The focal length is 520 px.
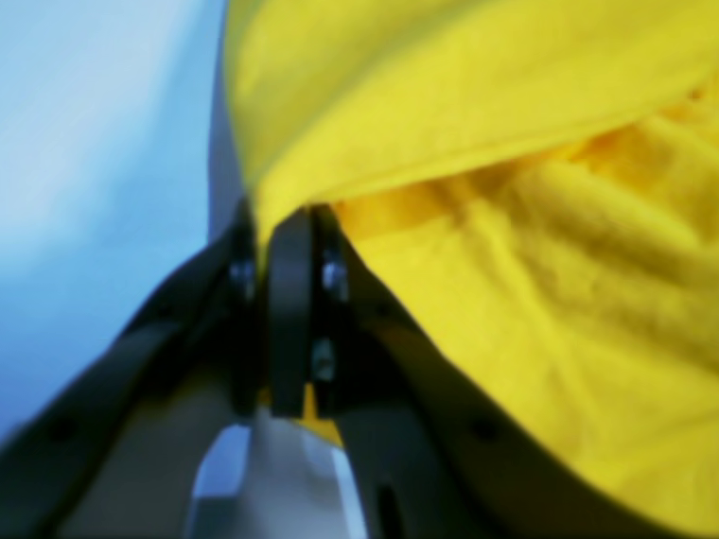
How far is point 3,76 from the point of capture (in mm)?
100

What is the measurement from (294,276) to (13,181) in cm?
6.5

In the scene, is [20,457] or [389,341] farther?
[389,341]

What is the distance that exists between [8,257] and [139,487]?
65 mm

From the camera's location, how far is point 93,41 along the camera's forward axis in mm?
105

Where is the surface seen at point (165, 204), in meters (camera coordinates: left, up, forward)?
(0.043, 0.014, 0.108)

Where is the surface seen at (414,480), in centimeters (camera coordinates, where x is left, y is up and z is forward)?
(-0.7, -2.8, 6.9)

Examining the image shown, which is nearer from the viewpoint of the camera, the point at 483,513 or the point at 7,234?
the point at 483,513

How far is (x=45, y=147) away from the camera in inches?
4.00

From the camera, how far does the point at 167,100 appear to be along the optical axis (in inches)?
4.29

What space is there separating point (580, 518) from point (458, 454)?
13mm

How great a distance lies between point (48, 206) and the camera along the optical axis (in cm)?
10.1

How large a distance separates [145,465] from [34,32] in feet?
0.32

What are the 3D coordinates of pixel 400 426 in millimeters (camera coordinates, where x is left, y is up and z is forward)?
(-5, -22, 73)

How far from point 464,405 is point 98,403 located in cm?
4.7

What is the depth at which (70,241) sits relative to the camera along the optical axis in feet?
0.34

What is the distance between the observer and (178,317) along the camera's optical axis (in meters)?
0.08

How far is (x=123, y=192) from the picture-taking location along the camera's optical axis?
10.6 cm

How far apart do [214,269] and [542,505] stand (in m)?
0.06

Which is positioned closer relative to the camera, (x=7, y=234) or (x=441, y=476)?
(x=441, y=476)

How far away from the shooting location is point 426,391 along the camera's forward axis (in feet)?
0.23
